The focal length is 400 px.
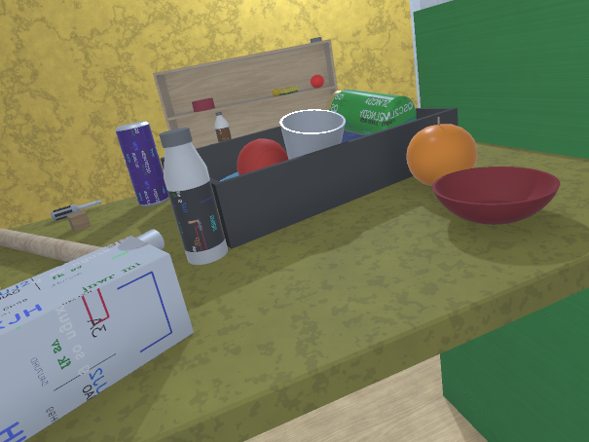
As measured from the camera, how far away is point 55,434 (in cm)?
24.2

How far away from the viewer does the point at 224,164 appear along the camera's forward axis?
67.7 centimetres

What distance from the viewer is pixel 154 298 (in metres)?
0.282

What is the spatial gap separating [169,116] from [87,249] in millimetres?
1611

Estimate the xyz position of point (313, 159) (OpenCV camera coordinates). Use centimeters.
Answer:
(2.3, -7.4, 46.8)

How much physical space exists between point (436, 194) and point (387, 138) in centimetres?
15.1

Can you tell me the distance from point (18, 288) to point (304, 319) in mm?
200

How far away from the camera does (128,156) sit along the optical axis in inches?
24.41

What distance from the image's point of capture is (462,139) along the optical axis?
1.499 feet

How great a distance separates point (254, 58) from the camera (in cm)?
194.5

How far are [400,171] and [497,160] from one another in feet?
0.466

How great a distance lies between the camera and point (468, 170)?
0.442 m

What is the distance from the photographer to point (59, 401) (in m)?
0.251

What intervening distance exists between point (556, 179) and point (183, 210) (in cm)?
35.8

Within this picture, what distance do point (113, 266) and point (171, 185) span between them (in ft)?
0.415

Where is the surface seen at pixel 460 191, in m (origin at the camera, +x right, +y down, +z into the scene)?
(0.182, -0.033, 0.438)

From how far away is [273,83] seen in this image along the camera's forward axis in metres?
1.995

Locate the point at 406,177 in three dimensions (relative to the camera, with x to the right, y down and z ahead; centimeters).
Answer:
(15.6, -6.1, 55.3)
